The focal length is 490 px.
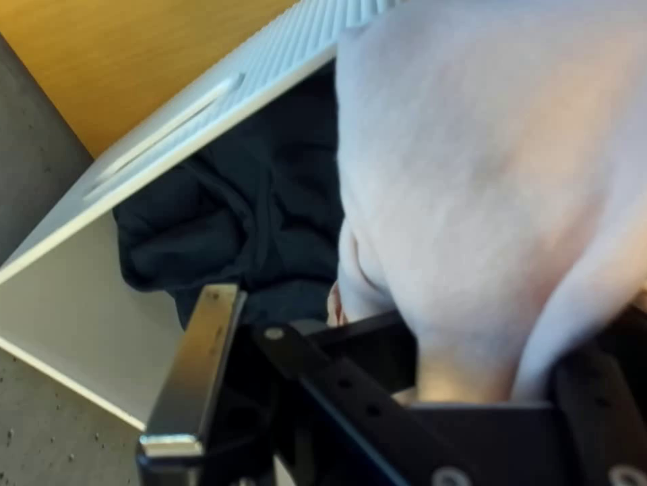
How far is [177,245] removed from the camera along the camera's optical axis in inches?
13.67

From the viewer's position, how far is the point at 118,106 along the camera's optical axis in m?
0.367

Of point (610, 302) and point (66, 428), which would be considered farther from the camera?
point (66, 428)

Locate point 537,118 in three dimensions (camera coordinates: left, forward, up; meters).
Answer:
(-0.051, 0.117, 0.030)

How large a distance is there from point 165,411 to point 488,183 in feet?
0.284

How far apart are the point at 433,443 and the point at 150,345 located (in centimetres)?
32.8

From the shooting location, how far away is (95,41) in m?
0.339

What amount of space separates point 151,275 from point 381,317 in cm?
26.7

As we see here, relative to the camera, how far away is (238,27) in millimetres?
327

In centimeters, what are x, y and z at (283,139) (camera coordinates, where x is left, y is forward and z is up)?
(2.5, 31.0, 6.5)

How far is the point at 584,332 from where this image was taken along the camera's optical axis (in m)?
0.108

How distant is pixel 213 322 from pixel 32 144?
0.296 meters

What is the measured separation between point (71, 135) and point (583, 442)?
39.7 cm

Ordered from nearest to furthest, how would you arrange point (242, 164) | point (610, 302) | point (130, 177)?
point (610, 302) < point (130, 177) < point (242, 164)

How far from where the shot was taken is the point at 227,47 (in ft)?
1.099

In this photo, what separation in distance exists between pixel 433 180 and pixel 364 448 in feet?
0.228

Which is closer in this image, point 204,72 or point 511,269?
point 511,269

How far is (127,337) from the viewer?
35.2 centimetres

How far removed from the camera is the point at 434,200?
4.82 inches

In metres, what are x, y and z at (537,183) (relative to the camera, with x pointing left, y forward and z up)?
(-0.051, 0.115, 0.014)

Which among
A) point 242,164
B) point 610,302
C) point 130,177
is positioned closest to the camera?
point 610,302

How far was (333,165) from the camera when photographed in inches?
12.53

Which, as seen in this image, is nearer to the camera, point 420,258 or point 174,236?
point 420,258
